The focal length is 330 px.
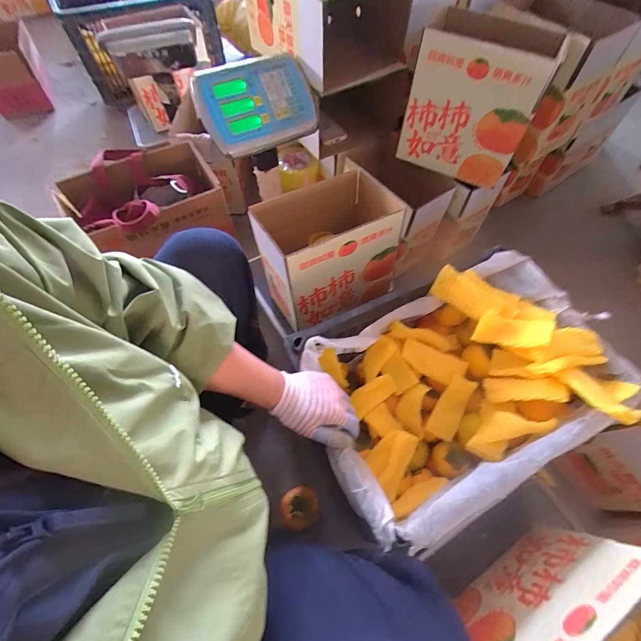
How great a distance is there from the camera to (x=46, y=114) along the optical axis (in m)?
1.266

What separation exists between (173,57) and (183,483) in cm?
101.2

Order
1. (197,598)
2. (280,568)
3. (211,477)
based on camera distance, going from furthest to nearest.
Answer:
(280,568)
(211,477)
(197,598)

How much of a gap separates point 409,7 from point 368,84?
0.237 meters

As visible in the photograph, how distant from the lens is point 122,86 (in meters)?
1.166

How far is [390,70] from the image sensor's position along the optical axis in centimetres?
78.8

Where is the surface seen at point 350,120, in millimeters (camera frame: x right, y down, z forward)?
(85, -559, 940)

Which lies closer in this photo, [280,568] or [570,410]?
[280,568]

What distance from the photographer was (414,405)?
2.062ft

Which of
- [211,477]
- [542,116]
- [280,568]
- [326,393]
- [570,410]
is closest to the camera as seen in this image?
[211,477]

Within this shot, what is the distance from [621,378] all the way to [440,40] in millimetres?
708

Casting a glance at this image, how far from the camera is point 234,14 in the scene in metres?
1.429

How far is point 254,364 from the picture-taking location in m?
0.435

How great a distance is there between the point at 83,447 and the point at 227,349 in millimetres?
214

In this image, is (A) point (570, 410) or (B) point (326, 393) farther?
(A) point (570, 410)

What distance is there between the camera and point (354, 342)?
1.921 ft

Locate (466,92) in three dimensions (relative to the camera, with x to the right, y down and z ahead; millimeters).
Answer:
(315, -489, 716)

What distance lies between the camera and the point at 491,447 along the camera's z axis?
20.91 inches

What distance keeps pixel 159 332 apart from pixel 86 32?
1252 mm

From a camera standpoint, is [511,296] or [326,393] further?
[511,296]

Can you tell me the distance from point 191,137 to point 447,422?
885 millimetres

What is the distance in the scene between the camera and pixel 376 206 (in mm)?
667

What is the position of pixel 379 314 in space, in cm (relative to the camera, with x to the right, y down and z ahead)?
(11.1, -1.1, 62.1)
